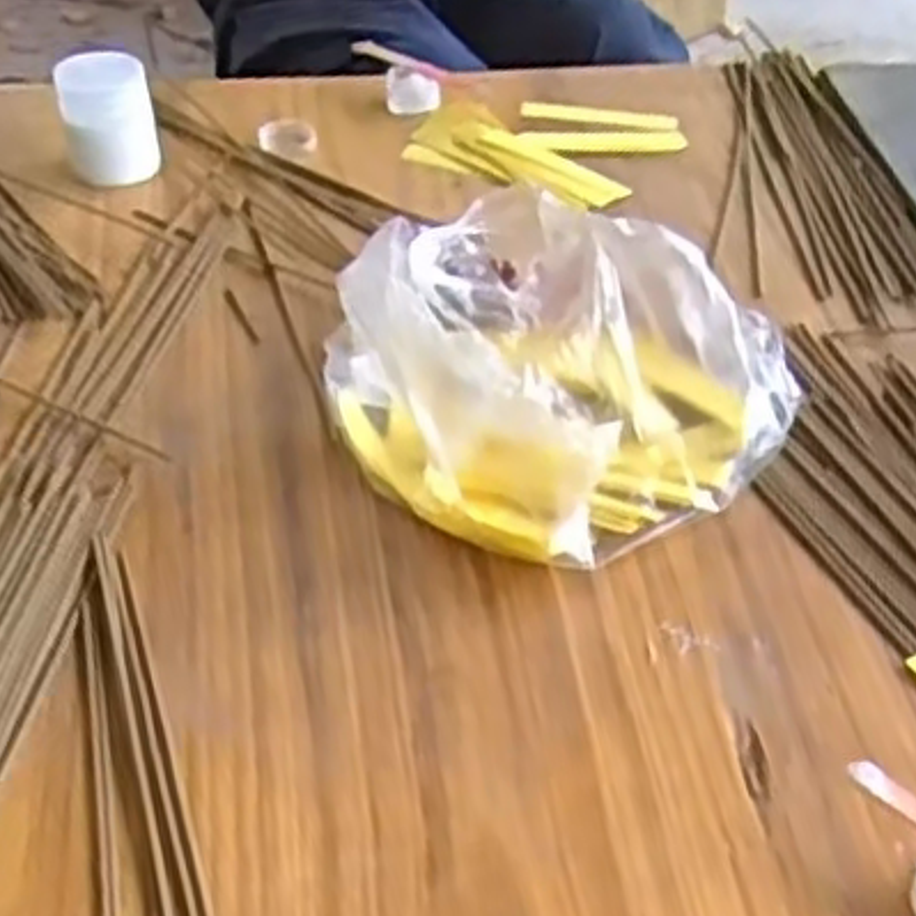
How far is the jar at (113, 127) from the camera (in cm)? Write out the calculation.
Edge pixels: (94, 49), (122, 188)
Actual span ~ 9.0 cm
Span in pixels = sqrt((122 - 94)**2 + (188 - 49)**2) = 142 px
Focal length ~ 1340 px
Distance = focal length * actual span / span in pixels = 1340 * 9.0 / 142 = 84.9 cm
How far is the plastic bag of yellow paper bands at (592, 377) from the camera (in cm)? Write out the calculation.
Edge pixels: (324, 386), (801, 386)
Actual span ~ 24.1 cm
Span in pixels = 801 - 324 = 477 px
Distance = focal length * actual span / span in pixels = 1340 * 24.1 / 477 = 67.7 cm
